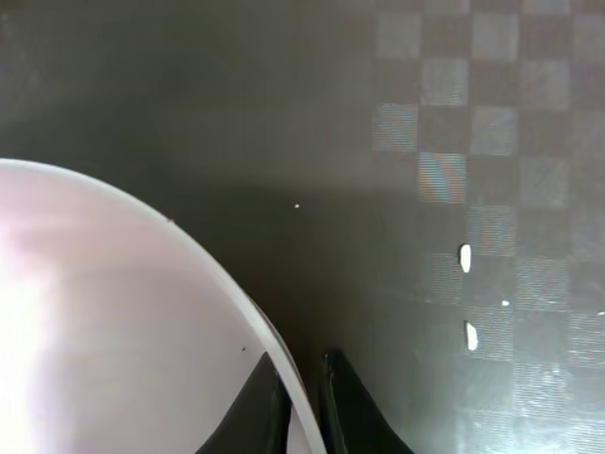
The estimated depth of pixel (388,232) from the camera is 10.4 centimeters.
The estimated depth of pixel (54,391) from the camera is 11.1 centimeters.
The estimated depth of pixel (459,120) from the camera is 10.4 centimeters.
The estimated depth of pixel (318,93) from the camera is 10.8 centimeters.
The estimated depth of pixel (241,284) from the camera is 10.5 centimeters.
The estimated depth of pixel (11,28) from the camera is 11.8 centimeters.
